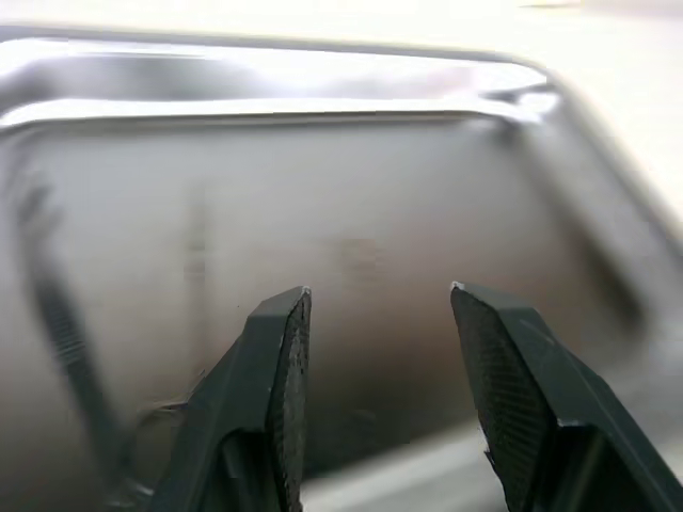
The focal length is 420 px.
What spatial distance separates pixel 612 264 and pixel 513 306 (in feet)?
0.582

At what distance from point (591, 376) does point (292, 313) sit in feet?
0.164

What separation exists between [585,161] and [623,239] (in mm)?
62

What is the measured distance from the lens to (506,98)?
0.275 metres

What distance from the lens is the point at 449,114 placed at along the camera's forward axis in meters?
0.266

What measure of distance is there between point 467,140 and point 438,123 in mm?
21

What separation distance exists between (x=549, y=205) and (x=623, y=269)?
50 mm

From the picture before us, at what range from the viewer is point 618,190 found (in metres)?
0.247

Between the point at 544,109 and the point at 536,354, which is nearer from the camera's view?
the point at 536,354

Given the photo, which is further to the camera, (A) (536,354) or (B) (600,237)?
(B) (600,237)

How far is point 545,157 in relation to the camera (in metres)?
0.253

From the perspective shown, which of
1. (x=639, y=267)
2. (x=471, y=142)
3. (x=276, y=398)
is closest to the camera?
(x=276, y=398)

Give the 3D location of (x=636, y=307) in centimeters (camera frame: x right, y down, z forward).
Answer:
(14.4, 2.6, 20.3)

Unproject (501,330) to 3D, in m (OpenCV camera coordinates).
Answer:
(0.028, 0.013, 0.073)

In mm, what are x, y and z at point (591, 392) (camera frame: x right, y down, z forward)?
(36, 20, 60)

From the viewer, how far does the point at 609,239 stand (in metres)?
0.223

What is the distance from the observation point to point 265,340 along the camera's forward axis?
0.070 m

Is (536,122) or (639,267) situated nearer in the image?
(639,267)

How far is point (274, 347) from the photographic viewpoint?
6.9cm

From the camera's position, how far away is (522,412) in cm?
6.5

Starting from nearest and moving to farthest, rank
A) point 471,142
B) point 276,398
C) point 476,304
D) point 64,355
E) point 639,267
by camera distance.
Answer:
point 276,398, point 476,304, point 64,355, point 639,267, point 471,142

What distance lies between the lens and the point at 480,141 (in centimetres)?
25.7
